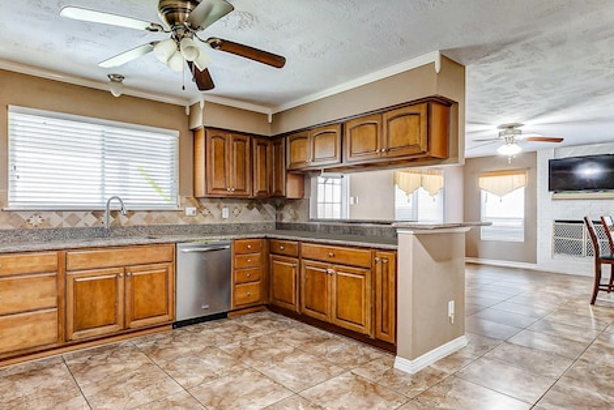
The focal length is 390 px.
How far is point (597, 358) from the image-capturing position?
3.10 meters

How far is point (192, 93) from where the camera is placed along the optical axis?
4137mm

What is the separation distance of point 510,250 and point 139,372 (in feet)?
24.4

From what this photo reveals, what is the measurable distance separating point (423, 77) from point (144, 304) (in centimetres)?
311

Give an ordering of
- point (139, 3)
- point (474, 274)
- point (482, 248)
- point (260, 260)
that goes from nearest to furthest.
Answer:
point (139, 3), point (260, 260), point (474, 274), point (482, 248)

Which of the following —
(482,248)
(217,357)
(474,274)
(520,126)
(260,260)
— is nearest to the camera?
(217,357)

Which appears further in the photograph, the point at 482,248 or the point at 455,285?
the point at 482,248

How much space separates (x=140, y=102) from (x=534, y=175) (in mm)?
7099

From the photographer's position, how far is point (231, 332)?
361cm

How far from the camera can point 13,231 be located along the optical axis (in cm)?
326

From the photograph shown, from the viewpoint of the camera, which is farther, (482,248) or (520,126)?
(482,248)

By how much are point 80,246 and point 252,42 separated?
6.96ft

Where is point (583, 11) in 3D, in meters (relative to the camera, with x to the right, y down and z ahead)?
(1.72, -1.21, 2.51)

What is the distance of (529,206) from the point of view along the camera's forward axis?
25.2 ft

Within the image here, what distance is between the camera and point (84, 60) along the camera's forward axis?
10.5 feet

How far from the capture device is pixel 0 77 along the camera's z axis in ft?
10.6

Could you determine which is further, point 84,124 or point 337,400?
point 84,124

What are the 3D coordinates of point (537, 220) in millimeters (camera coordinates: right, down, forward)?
(4383, 298, 7537)

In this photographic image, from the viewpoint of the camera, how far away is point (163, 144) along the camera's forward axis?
14.1ft

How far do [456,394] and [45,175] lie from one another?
12.4 feet

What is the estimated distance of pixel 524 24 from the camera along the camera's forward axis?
2.67 m

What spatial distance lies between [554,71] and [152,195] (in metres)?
4.07

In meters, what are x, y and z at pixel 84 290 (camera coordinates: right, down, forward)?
(-1.85, 0.71, 3.12)
